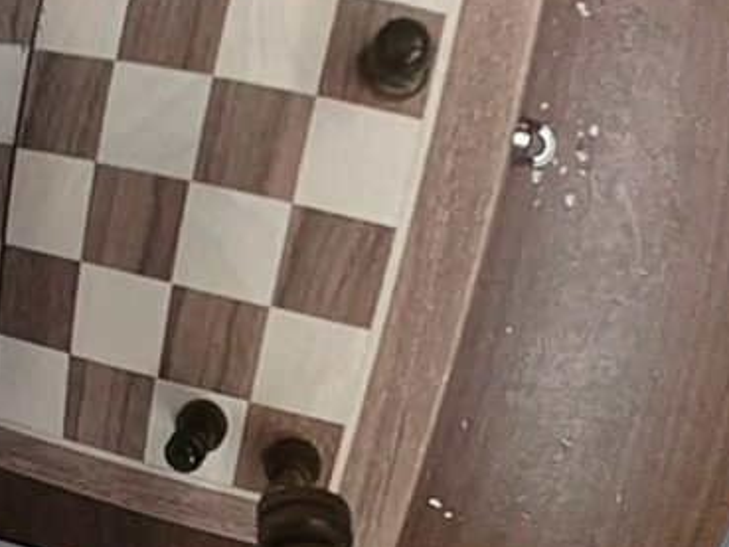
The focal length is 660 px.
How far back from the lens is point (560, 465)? About 22.4cm from the camera.
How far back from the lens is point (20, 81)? About 17.7cm from the camera.
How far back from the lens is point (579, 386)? About 21.8cm from the camera.
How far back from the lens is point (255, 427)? About 19.7cm from the camera.
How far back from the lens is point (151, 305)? About 19.0cm from the camera.
